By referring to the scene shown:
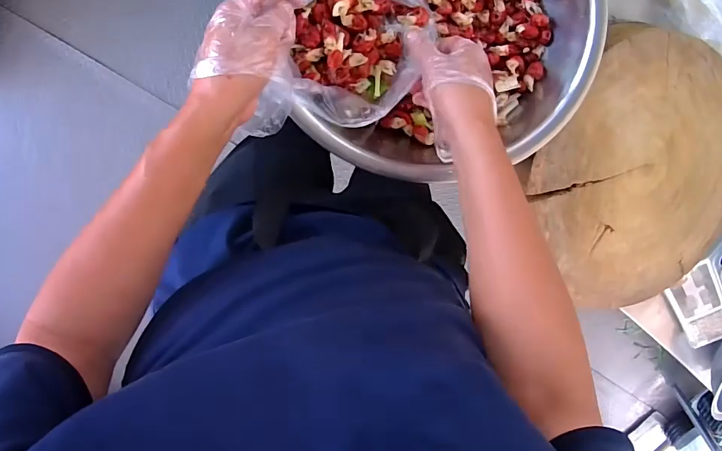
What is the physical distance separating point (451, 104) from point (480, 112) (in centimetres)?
2.8

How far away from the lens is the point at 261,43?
0.339m

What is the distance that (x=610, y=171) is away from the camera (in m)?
0.536

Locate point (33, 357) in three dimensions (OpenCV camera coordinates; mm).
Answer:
(-201, 82, 228)

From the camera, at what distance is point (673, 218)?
0.576m

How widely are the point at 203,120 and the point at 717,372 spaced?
4.005 ft

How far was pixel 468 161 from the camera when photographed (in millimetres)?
397

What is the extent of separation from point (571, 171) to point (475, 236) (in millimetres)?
227

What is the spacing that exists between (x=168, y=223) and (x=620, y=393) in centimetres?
234.4

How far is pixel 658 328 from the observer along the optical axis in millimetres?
1099

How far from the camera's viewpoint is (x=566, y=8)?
48.7 centimetres

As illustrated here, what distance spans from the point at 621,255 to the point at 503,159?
1.133 ft

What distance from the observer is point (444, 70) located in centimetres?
41.4

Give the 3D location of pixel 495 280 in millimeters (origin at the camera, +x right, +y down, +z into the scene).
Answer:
(109, 44, 364)

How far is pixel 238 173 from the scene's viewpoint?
58.6 centimetres

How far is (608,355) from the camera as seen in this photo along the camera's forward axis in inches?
78.59

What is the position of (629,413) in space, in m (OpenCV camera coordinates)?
(1.445, 0.986, 2.038)
